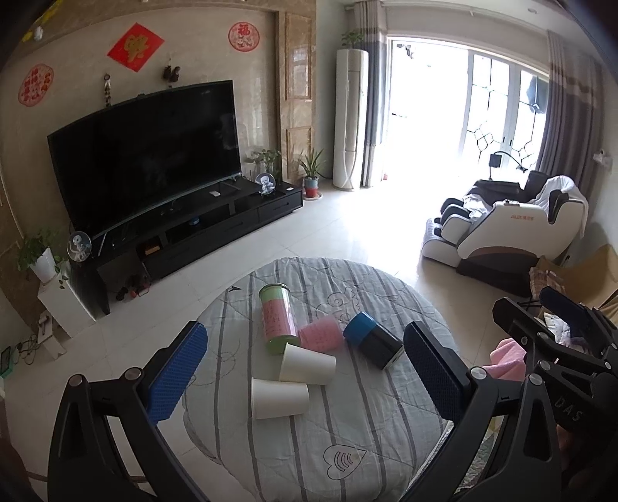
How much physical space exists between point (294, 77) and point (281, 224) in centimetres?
145.1

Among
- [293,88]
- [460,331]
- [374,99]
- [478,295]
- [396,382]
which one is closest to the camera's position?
[396,382]

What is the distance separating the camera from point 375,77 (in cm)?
203.2

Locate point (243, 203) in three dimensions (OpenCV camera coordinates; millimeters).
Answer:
(-507, -425, 1925)

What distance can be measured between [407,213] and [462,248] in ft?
3.155

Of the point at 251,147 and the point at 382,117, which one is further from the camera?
the point at 382,117

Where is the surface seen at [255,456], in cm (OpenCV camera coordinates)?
(-7.4, 31.1, 26.1)

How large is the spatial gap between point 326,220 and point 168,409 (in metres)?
2.154

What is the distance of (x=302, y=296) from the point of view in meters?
0.535

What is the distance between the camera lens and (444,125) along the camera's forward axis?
2150 millimetres

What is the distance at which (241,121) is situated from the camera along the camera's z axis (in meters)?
1.803

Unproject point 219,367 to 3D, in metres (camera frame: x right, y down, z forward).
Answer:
(-0.157, 0.211, 0.389)

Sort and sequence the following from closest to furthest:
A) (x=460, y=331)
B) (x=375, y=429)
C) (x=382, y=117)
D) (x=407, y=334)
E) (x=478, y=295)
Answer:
(x=407, y=334)
(x=375, y=429)
(x=460, y=331)
(x=478, y=295)
(x=382, y=117)

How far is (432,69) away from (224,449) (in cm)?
337.0

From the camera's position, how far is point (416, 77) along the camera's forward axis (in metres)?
2.056

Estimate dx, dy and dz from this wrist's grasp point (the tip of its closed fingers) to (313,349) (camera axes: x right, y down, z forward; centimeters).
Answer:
(1.7, 13.3, 26.3)

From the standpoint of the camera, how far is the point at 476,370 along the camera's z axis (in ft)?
0.204

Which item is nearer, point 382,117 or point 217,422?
point 217,422

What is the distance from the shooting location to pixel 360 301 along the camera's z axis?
1.713 ft

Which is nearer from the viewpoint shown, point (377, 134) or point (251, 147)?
point (251, 147)

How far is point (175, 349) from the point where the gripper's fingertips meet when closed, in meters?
0.072

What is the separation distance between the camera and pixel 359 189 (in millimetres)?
2800

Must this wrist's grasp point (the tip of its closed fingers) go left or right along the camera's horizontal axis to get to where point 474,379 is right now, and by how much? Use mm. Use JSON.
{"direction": "right", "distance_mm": 59}

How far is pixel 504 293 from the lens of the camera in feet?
4.482

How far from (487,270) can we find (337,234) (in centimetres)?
127.6

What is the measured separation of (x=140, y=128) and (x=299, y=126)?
1551 mm

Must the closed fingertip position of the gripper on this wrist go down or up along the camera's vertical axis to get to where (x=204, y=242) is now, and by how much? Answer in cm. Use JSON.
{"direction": "up", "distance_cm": 11.9}
